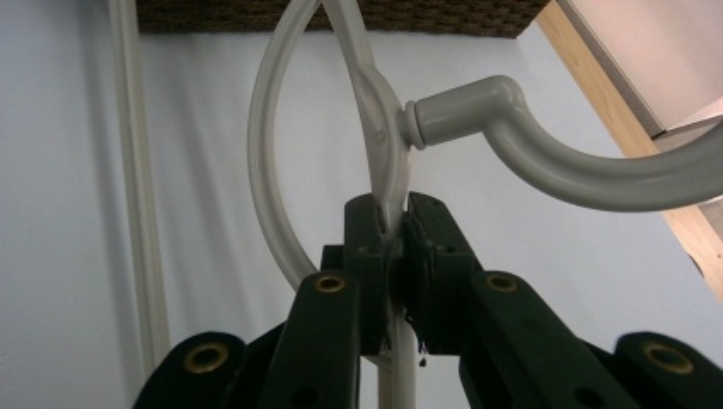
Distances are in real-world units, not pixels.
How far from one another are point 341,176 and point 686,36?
1644 millimetres

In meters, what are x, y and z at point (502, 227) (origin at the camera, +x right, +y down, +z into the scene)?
(0.111, 0.017, 0.287)

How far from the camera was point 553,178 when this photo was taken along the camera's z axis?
0.082 meters

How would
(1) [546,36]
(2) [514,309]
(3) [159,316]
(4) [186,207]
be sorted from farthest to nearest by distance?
(1) [546,36], (4) [186,207], (3) [159,316], (2) [514,309]

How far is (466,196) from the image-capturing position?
28.8 centimetres

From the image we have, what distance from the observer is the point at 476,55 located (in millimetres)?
363

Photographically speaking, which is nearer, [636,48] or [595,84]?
[595,84]

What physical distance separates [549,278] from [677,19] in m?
1.572

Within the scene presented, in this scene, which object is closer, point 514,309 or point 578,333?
point 514,309

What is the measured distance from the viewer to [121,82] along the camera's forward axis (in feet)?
0.774

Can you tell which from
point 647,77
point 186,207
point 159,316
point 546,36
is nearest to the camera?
point 159,316

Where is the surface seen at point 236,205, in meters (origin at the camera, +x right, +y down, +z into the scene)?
(-0.078, 0.000, 0.232)

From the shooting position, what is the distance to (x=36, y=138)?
21.2cm

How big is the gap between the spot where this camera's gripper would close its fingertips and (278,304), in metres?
0.129

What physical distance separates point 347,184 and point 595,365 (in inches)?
8.54

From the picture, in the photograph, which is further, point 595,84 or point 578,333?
point 595,84

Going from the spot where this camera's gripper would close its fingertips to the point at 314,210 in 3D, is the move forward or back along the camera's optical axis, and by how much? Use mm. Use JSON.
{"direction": "forward", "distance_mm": 135}

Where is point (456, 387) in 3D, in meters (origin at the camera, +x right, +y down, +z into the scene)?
(0.059, 0.112, 0.227)

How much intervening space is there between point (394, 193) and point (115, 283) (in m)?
0.175

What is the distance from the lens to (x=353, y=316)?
6.3cm

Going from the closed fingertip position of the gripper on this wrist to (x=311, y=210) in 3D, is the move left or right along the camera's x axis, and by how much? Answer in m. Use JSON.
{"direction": "left", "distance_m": 0.041}

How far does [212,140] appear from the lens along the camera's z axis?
24.4cm

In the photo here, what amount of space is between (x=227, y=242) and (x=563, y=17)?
498mm

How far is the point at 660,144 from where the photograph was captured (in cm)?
143.3

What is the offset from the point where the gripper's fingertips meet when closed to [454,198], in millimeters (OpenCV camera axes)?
(64, -14, 172)

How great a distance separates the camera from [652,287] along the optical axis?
1.028 ft

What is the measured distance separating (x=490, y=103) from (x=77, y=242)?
0.718 feet
